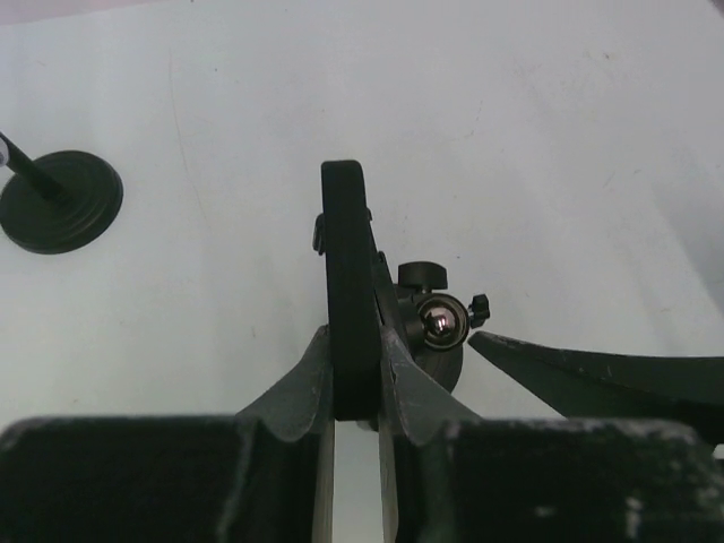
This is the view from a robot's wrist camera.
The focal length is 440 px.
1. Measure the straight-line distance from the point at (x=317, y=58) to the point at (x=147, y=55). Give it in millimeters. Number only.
203
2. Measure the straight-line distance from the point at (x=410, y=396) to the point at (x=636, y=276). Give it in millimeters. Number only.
402
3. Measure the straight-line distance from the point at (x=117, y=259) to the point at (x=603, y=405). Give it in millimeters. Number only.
416
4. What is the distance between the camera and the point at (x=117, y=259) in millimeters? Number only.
415
